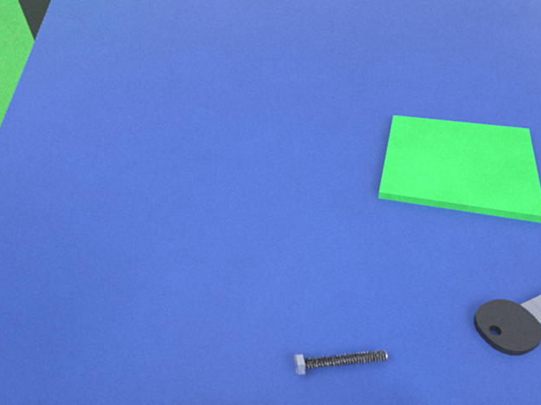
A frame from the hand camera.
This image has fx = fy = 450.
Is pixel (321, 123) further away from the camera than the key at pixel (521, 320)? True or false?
True

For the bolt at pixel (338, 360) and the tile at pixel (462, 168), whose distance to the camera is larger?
The tile

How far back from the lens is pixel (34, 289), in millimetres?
186 millimetres

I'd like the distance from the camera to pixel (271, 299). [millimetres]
179 millimetres

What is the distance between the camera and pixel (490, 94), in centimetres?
28.4 centimetres

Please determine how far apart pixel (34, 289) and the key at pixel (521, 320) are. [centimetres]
18.9 centimetres

